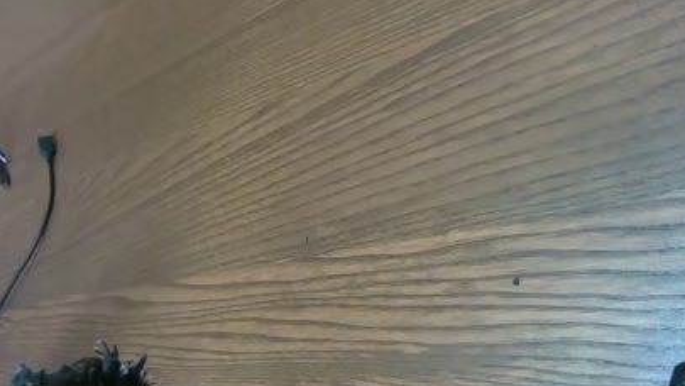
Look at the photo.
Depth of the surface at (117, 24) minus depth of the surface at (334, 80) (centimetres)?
That's about 29.6 cm.
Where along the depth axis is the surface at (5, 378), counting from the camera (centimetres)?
I'd say 51.9 cm.
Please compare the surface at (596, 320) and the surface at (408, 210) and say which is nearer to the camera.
The surface at (596, 320) sits closer.
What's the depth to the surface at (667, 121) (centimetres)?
Around 21.1 cm.
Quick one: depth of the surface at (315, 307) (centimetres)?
Around 30.4 cm.
